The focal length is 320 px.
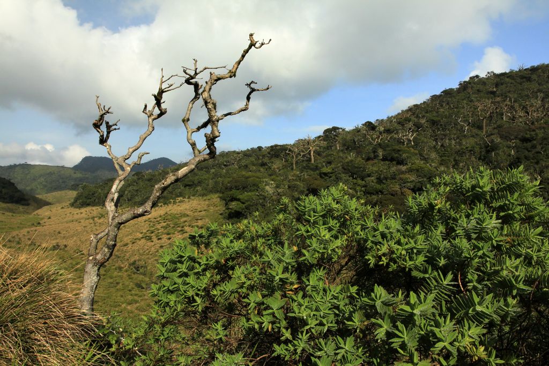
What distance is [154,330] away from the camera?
4.10 m

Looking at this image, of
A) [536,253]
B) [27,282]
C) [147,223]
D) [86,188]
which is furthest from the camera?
[86,188]

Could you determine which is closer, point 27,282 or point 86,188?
point 27,282

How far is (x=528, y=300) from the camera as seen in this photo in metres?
2.66

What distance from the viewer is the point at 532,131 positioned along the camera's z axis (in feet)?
121

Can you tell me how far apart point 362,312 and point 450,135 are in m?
53.4

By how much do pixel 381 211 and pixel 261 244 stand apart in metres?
2.01

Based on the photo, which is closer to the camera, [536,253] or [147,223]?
[536,253]

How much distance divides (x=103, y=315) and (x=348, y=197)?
457cm

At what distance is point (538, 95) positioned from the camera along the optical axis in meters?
52.9

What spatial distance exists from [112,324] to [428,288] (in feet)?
13.6

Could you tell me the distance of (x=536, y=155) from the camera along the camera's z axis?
29766mm

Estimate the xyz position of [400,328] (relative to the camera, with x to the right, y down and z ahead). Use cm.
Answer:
(88, 102, 221)

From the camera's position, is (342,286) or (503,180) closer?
(342,286)

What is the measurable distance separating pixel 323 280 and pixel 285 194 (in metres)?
26.7

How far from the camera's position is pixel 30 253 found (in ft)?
14.4

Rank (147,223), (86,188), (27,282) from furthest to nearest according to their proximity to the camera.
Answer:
1. (86,188)
2. (147,223)
3. (27,282)

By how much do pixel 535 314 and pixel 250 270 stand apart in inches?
126

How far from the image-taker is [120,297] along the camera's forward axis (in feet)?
57.4

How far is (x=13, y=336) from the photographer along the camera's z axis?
325 centimetres

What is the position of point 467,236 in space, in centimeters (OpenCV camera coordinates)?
(218, 61, 356)

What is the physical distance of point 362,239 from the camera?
3.92 m

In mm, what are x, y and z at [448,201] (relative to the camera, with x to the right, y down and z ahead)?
(2797, 293, 5066)
